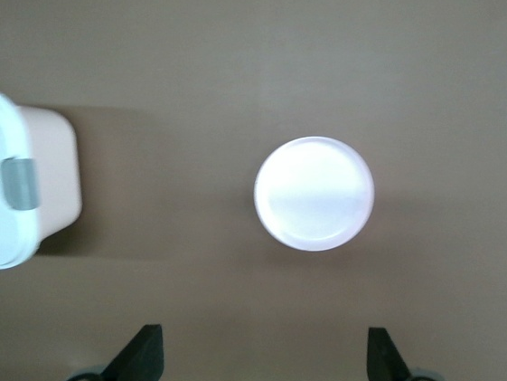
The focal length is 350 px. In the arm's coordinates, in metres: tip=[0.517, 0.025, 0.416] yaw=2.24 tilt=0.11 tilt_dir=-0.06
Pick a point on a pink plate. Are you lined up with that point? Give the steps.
Pink plate: pixel (313, 195)
Spot straight below the gripper: (300, 194)
Offset right in the picture: about 0.021 m
Offset up in the picture: about -0.001 m
Picture right, in the arm's axes = (cos(yaw), sin(yaw)) = (cos(2.24), sin(2.24)) = (-0.620, 0.784)
Picture up, in the arm's axes = (-sin(yaw), cos(yaw)) = (-0.784, -0.620)
Move = offset right * picture right + offset up * picture up = 0.021 * (-0.620, 0.784) + (-0.001) * (-0.784, -0.620) = (-0.012, 0.017) m
Goal = tip + move = (0.517, 0.025) + (-0.012, 0.017) = (0.505, 0.042) m
Length of the move = sqrt((-0.012)^2 + 0.017^2) = 0.021 m
Lined up (within 0.02 m)? 0.021 >= 0.02, so no
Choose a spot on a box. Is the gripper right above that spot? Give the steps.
Box: pixel (27, 197)
Spot straight below the gripper: (300, 194)
Offset right in the picture: about -0.342 m
Offset up in the picture: about 0.021 m
Picture right, in the arm's axes = (cos(yaw), sin(yaw)) = (cos(2.24), sin(2.24)) = (-0.620, 0.784)
Picture up, in the arm's axes = (-sin(yaw), cos(yaw)) = (-0.784, -0.620)
Move = offset right * picture right + offset up * picture up = -0.342 * (-0.620, 0.784) + 0.021 * (-0.784, -0.620) = (0.196, -0.281) m
Goal = tip + move = (0.517, 0.025) + (0.196, -0.281) = (0.713, -0.256) m
Length of the move = sqrt(0.196^2 + (-0.281)^2) = 0.343 m
Lined up (within 0.02 m)? 0.343 >= 0.02, so no
